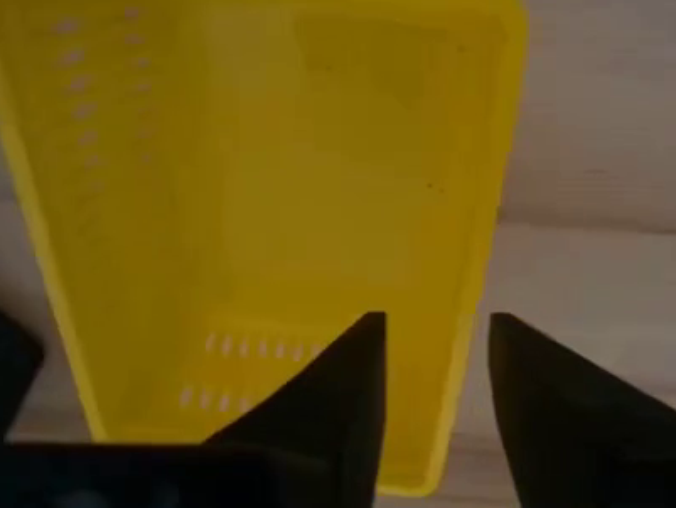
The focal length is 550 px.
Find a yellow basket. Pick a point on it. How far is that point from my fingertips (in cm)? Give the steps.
Where the fingertips would meet: pixel (449, 340), depth ≈ 11.0 cm
Yellow basket: pixel (253, 107), depth ≈ 17.6 cm
Forward = object depth - fingertip depth = 17.6 - 11.0 = 6.6 cm
Right of the fingertips ≈ -5.7 cm
Down from the fingertips ≈ -6.4 cm
Distance = √(forward² + right² + down²) = √(6.6² + (-5.7)² + (-6.4)²) = 10.8 cm
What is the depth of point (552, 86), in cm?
17.1
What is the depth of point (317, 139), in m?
0.18
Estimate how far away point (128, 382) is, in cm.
17.8
